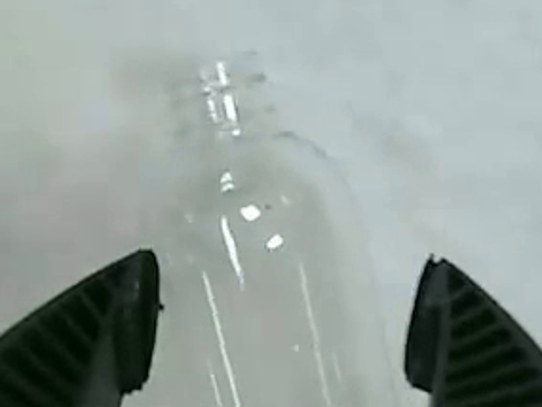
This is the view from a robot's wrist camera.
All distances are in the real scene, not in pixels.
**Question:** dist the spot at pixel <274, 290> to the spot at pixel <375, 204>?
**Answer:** around 28 mm

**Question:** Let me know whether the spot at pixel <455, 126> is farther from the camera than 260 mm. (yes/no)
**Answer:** no

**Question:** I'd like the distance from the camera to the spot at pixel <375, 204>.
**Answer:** around 180 mm

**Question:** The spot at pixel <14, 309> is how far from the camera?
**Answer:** around 188 mm

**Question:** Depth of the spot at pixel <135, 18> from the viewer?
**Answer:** around 179 mm

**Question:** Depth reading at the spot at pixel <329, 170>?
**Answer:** around 180 mm

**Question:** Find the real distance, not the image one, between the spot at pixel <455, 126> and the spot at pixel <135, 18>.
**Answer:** around 70 mm

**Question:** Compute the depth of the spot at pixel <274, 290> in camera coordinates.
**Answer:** around 184 mm

